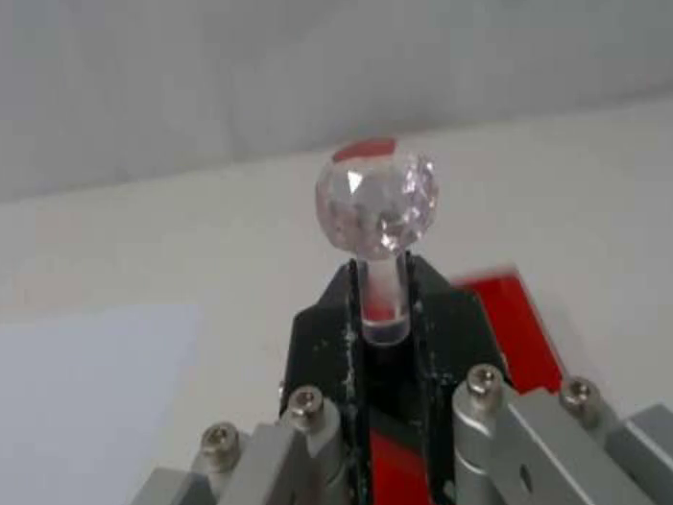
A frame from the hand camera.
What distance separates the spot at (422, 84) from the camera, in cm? 37.9
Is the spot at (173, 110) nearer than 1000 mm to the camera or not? Yep.
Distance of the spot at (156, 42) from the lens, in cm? 38.4
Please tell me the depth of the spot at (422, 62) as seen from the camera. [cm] 37.2
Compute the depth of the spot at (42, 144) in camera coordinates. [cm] 43.2
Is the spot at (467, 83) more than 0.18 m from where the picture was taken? Yep.
